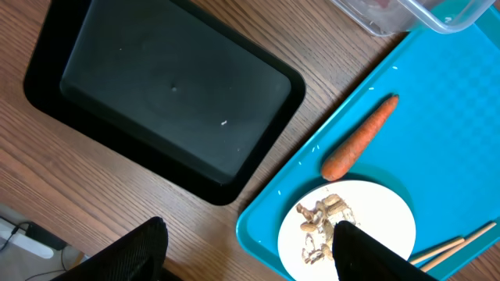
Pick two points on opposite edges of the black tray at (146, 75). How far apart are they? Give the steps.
True size ≈ 27.7 cm
Edge pixels: (45, 18), (273, 142)
Apparent size = √((273 - 45)² + (142 - 18)²) = 260 px
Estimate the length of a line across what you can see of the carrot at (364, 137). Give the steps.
True size ≈ 11.8 cm
Edge pixels: (324, 178), (395, 107)
Apparent size = √((395 - 324)² + (178 - 107)²) = 100 px
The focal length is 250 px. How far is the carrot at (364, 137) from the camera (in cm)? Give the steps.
Distance from the camera = focal length × true size / apparent size = 250 × 11.8 / 100 = 29.5 cm
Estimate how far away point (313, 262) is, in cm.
36.7
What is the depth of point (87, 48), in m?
0.298
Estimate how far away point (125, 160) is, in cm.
34.0
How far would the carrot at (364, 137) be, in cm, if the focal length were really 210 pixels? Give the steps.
Distance from the camera = focal length × true size / apparent size = 210 × 11.8 / 100 = 24.8 cm
